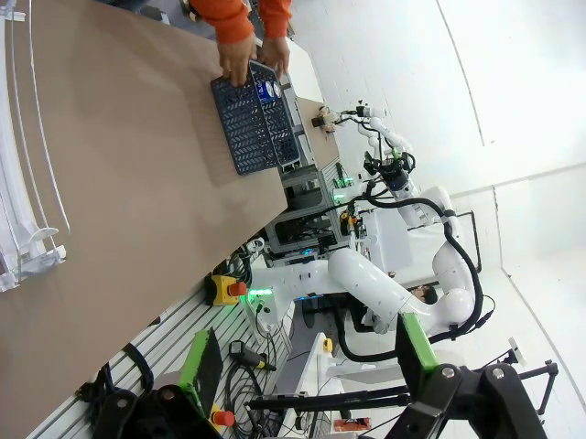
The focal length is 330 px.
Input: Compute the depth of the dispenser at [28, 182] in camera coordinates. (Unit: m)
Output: 0.316
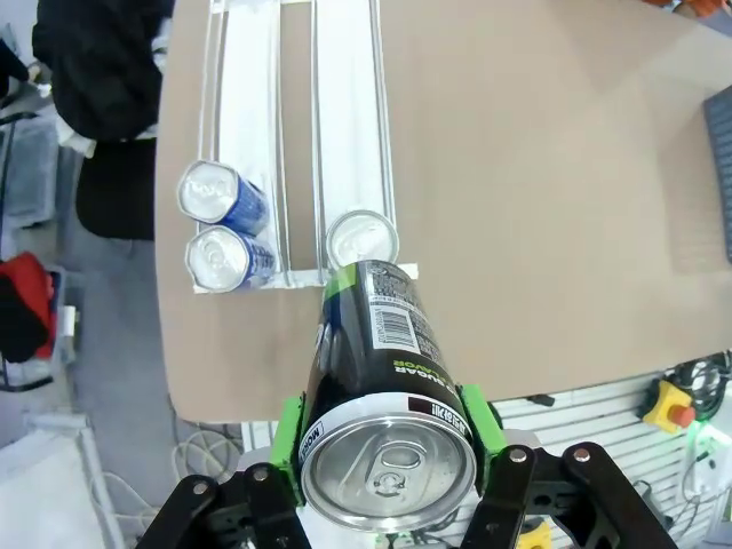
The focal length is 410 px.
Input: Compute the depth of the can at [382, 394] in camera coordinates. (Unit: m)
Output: 0.114
